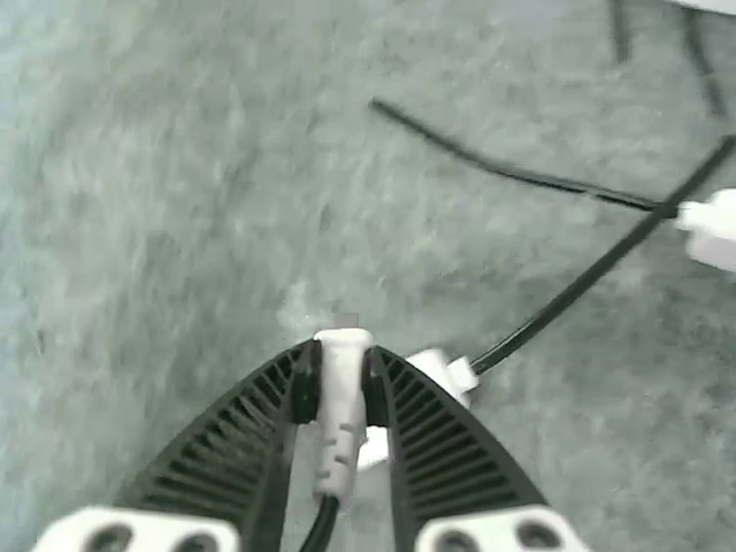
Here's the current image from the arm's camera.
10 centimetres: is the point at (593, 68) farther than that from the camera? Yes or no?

yes

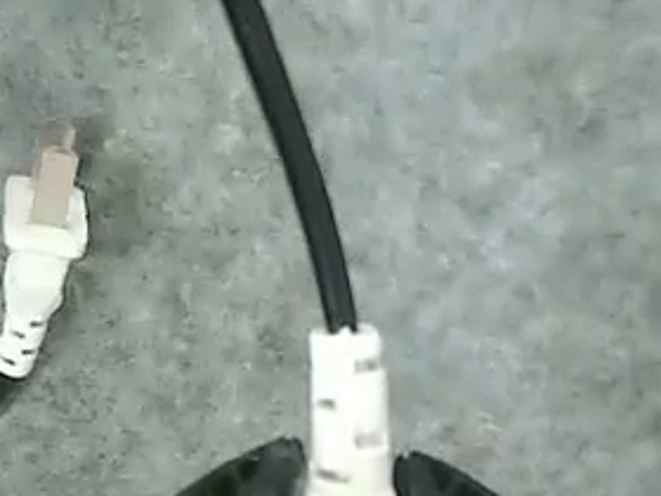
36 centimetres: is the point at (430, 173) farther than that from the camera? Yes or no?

no

